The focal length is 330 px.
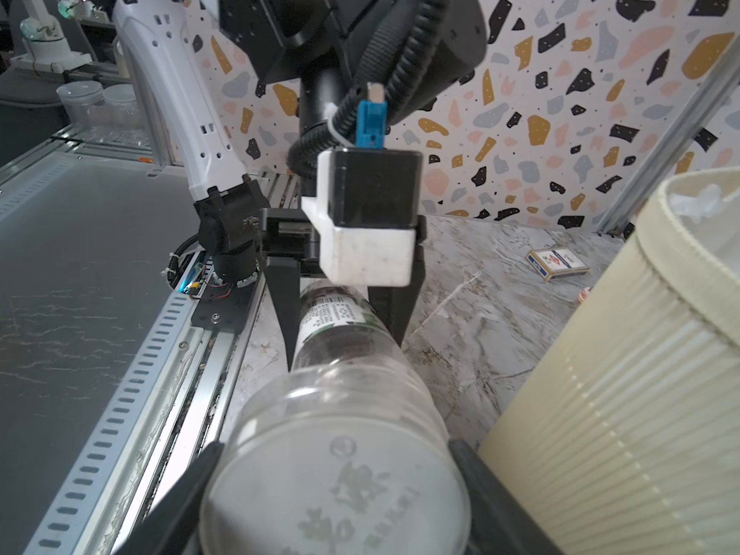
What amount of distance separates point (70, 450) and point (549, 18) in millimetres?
864

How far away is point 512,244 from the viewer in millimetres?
676

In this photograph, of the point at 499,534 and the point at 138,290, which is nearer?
the point at 499,534

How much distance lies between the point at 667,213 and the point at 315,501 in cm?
19.6

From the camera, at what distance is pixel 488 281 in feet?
1.926

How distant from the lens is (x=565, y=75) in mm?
624

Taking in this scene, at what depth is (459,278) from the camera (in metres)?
0.581

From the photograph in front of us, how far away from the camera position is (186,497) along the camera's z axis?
6.9 centimetres

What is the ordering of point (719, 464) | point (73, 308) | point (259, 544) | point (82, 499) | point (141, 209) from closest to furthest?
point (259, 544) < point (719, 464) < point (82, 499) < point (73, 308) < point (141, 209)

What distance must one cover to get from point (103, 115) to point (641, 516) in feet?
3.410

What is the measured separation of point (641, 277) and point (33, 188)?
2.863ft

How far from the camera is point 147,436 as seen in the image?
1.067ft

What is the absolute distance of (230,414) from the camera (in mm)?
358

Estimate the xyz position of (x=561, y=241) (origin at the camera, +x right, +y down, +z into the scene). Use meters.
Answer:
(0.384, -0.068, 0.706)

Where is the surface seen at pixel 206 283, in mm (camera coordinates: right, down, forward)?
(-250, 8, 473)

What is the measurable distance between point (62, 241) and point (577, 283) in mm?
876

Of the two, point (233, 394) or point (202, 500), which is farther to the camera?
point (233, 394)

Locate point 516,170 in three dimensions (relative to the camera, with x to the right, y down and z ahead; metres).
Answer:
(0.309, -0.215, 0.736)

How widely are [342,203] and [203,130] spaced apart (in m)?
0.325

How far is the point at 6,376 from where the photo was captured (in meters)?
0.332

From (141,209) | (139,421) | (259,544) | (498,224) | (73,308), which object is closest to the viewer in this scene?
(259,544)

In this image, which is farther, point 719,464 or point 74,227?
point 74,227

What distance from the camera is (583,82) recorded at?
0.632 metres
